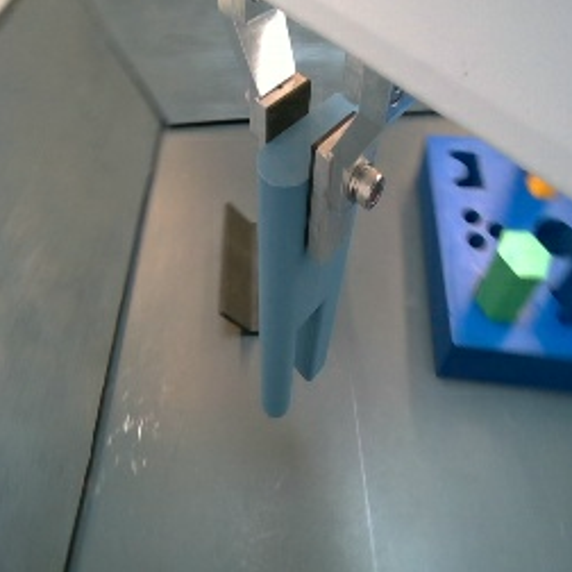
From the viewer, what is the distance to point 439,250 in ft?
1.214

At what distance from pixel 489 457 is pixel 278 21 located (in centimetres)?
32.9

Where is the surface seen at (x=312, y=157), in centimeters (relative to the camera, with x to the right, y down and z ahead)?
(0.9, -3.2, 12.0)

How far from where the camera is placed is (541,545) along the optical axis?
0.287m

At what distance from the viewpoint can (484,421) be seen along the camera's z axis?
334 millimetres

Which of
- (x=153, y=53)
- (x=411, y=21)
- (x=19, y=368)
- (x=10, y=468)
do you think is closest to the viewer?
(x=411, y=21)

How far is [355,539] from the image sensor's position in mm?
293

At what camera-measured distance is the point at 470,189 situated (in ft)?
1.325

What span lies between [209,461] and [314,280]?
0.219m

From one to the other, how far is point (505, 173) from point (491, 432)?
227 mm

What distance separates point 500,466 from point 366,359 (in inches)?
5.32

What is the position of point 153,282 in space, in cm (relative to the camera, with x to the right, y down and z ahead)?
(-15.9, -0.3, 42.2)

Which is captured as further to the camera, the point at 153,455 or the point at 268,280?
the point at 153,455

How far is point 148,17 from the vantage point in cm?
54.2

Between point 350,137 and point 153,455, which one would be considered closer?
point 350,137

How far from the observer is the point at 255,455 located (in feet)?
1.070

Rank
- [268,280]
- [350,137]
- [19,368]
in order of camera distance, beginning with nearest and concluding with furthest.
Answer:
[350,137]
[268,280]
[19,368]

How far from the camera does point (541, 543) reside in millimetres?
288

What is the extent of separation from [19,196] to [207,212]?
0.206 meters

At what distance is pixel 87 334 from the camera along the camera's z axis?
358mm

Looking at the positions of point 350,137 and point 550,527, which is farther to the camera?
point 550,527

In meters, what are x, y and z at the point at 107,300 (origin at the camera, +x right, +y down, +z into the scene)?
(-0.197, 0.012, 0.387)

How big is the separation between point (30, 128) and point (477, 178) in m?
0.521
